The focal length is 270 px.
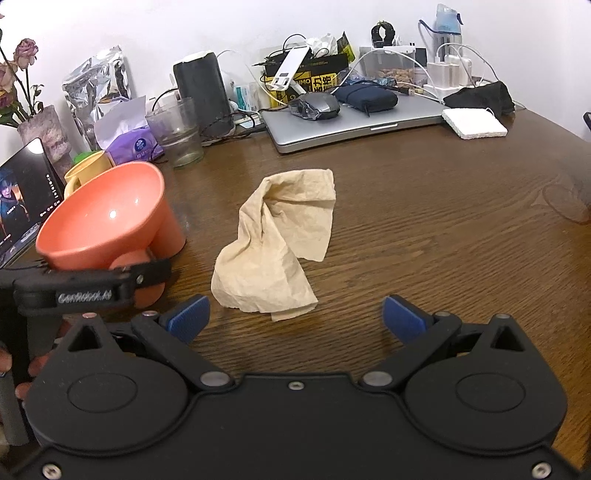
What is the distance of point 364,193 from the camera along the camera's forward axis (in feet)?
0.898

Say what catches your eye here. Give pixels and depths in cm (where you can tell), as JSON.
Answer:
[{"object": "lit screen", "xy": [22, 199]}, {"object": "bowl", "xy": [107, 218], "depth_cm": 24.8}, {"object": "crumpled beige cloth", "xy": [277, 254], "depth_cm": 17.3}, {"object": "brown wooden table", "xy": [443, 240], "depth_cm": 20.4}]

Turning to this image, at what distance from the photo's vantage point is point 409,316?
0.104 m

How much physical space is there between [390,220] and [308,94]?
285mm

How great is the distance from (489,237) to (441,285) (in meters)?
0.074

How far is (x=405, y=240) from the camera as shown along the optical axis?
0.212 meters

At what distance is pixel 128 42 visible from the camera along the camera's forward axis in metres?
0.461

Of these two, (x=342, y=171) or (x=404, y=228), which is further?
(x=342, y=171)

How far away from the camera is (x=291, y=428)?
41 millimetres

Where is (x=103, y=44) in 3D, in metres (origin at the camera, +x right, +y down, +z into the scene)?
(-0.494, -0.484, 0.439)

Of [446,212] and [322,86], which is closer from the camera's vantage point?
[446,212]

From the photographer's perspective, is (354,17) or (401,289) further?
(354,17)

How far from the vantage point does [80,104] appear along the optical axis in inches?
18.77

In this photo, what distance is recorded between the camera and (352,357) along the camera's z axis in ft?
0.486

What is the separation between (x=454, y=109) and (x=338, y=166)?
9.97 inches

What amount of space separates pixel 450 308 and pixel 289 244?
13.1 cm

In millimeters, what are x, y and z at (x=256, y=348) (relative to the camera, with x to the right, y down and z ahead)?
(-26, 73, 164)

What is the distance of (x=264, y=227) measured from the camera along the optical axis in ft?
0.623
